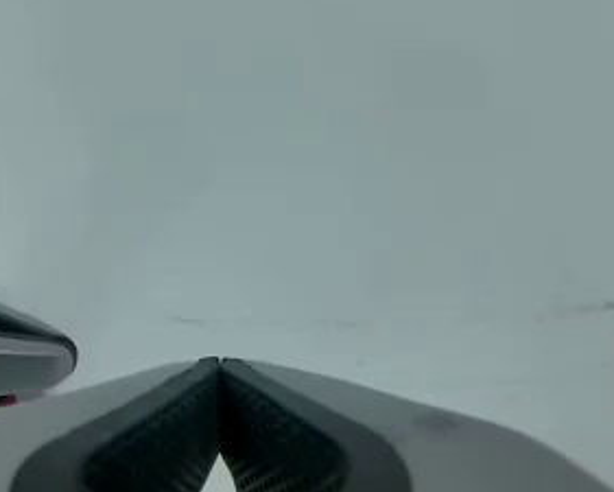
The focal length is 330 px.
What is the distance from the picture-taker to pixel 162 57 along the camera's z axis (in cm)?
55.7

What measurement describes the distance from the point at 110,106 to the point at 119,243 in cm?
30.4

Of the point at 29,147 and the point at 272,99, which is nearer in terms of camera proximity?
the point at 272,99

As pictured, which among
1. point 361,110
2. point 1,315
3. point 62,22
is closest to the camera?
point 1,315

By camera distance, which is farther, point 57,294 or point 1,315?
point 57,294

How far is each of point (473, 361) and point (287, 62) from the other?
58.9 cm

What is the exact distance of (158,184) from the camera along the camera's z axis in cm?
57.5

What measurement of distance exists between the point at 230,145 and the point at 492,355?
0.562 m

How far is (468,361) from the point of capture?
0.528 m

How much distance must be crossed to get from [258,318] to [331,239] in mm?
182

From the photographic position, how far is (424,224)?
0.526 meters

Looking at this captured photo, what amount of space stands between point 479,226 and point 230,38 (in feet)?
1.787

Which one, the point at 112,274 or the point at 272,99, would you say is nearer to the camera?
the point at 272,99

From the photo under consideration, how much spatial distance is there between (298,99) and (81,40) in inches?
22.69

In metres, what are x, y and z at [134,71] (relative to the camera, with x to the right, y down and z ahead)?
(-0.350, -0.370, 0.566)

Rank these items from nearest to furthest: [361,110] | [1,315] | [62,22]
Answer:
[1,315] → [361,110] → [62,22]

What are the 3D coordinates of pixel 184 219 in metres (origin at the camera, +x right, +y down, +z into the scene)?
(-0.222, -0.046, 0.571)

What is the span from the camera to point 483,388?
527mm

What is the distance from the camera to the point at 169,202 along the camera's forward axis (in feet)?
1.884

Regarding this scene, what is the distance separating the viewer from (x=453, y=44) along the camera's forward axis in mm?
499

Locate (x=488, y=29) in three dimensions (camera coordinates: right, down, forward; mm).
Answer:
(332, -353, 489)

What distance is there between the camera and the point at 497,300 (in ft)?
1.700

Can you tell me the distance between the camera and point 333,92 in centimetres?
52.7
